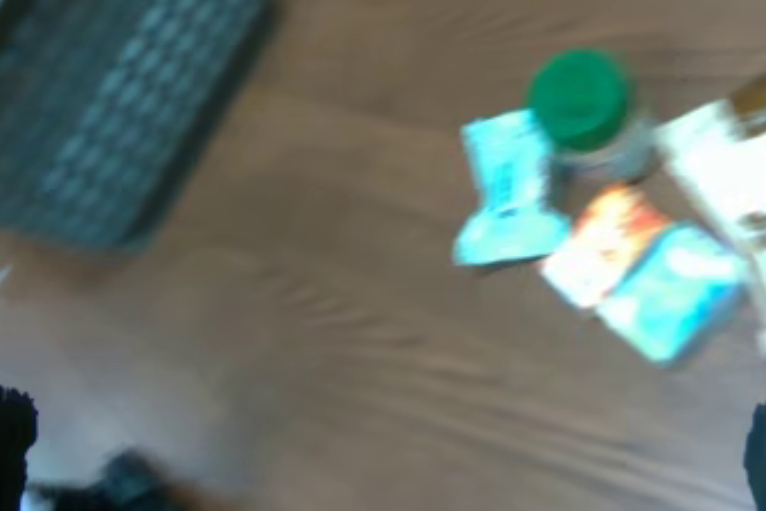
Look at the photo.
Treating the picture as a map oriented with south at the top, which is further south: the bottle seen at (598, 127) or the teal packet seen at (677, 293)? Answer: the bottle
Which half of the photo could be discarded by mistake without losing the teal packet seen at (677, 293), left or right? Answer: left
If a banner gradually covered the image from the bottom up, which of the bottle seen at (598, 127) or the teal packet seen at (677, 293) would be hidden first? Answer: the teal packet
